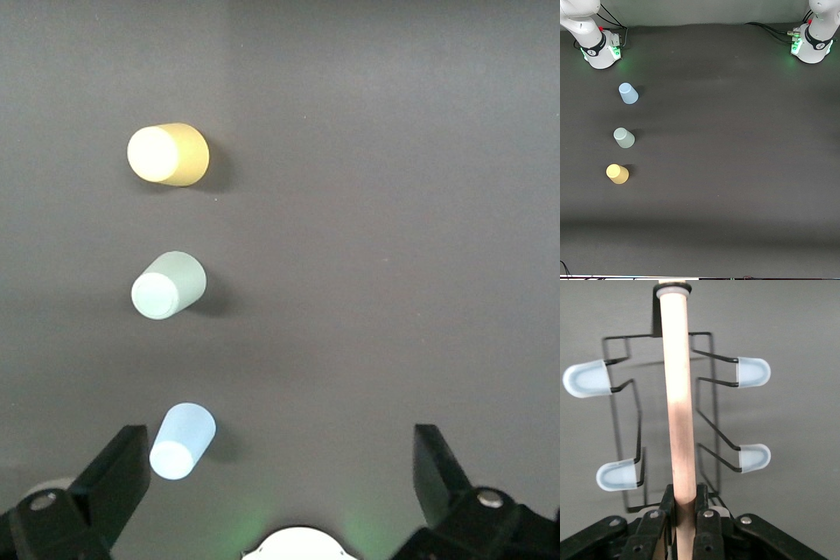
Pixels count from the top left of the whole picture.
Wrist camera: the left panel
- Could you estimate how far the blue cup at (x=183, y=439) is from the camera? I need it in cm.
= 58.9
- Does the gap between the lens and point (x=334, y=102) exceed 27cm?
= yes
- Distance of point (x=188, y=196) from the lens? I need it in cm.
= 58.0
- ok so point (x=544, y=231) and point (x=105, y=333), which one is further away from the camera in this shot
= point (x=105, y=333)
